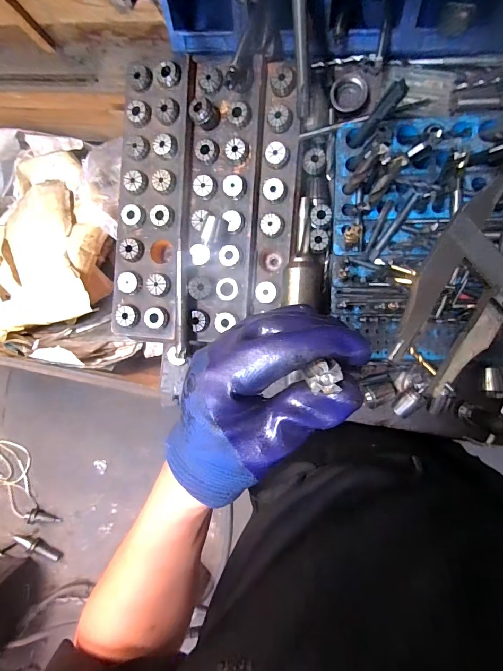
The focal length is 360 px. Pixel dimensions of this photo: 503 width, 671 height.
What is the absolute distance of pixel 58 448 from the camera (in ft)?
4.96

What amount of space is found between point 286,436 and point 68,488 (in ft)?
5.41

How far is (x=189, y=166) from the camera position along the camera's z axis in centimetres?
48.7

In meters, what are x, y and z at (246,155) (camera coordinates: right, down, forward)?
(-0.006, -0.235, 0.469)

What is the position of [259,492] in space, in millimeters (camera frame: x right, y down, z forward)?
(10, 196, 448)

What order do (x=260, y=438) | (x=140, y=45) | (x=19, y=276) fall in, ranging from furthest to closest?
(x=19, y=276) > (x=140, y=45) > (x=260, y=438)

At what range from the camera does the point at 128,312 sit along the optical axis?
0.49 meters

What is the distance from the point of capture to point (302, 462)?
1.497ft

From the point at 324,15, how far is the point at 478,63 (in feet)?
0.68

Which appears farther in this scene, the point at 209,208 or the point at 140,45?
the point at 140,45

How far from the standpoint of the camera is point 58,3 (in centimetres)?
56.7

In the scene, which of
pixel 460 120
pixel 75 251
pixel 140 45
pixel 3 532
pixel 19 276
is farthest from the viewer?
pixel 3 532

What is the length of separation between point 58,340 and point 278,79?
657 mm

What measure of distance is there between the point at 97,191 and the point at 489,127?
734mm

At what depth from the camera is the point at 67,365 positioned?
2.409 feet

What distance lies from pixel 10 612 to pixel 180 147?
5.716 ft

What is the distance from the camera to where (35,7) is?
1.900 feet

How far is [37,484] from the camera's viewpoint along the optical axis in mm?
1475

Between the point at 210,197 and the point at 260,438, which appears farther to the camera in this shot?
the point at 210,197

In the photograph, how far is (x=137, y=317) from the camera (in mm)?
490

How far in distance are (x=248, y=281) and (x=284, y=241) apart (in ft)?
0.24

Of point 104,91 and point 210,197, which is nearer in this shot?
point 210,197

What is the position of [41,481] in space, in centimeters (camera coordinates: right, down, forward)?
(-86.3, 59.9, 148.0)
